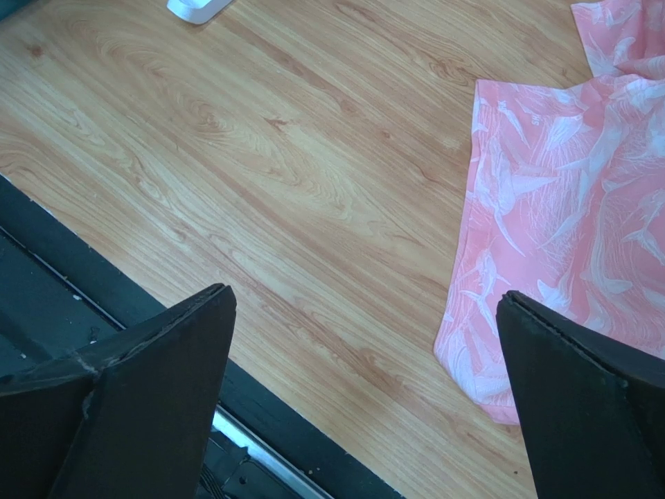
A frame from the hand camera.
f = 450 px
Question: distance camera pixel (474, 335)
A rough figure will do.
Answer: Approximately 0.39 meters

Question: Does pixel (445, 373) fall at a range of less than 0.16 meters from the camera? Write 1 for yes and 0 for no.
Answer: 0

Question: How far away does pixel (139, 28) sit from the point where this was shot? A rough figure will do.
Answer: Approximately 0.49 meters

